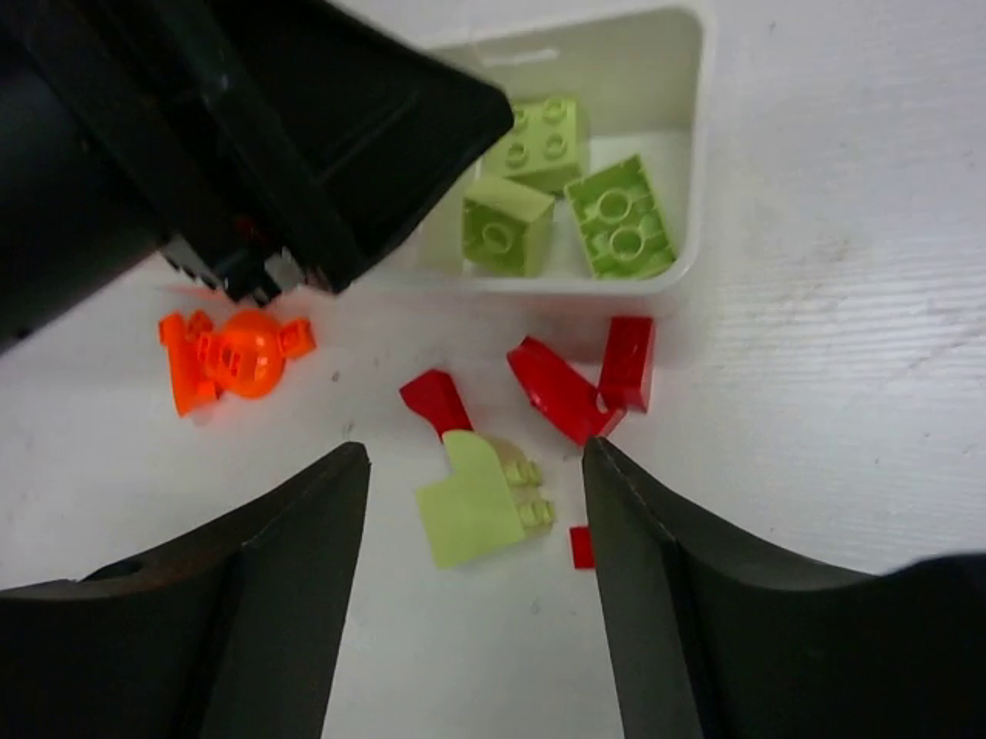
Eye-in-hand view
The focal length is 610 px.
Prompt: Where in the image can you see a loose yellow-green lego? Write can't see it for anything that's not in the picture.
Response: (476, 501)

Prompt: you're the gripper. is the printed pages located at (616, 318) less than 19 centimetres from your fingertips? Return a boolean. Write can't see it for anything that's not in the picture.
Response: can't see it

